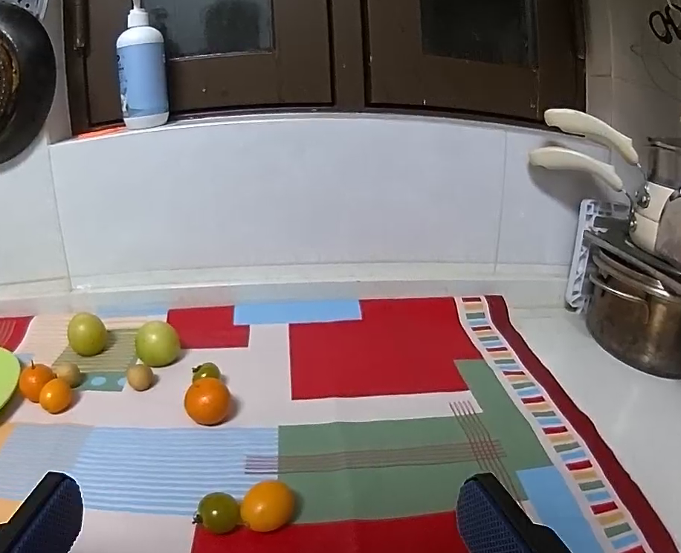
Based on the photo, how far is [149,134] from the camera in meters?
0.50

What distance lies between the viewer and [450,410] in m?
0.40

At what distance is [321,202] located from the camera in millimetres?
562

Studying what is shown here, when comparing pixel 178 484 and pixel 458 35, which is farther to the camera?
pixel 458 35

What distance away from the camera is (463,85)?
0.59 m

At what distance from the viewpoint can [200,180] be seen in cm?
53.2

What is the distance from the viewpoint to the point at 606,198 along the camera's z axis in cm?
60.3

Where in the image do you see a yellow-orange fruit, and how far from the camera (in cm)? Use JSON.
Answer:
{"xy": [266, 505], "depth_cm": 25.8}

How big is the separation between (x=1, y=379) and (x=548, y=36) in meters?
0.85

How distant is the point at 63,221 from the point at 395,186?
16.95 inches

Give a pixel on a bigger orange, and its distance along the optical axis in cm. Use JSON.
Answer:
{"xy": [207, 400], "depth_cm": 35.7}

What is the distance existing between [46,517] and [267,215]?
0.50 meters

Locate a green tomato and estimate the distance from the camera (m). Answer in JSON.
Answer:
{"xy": [218, 511], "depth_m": 0.253}

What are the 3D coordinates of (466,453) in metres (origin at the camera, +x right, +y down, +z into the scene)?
(0.106, 0.139, 0.343)

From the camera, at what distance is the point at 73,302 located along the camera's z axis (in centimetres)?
54.2

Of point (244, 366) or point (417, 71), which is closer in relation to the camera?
point (244, 366)

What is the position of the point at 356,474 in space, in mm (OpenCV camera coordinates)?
(15, 146, 319)

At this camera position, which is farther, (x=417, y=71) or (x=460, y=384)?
(x=417, y=71)

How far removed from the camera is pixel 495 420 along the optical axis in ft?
1.26
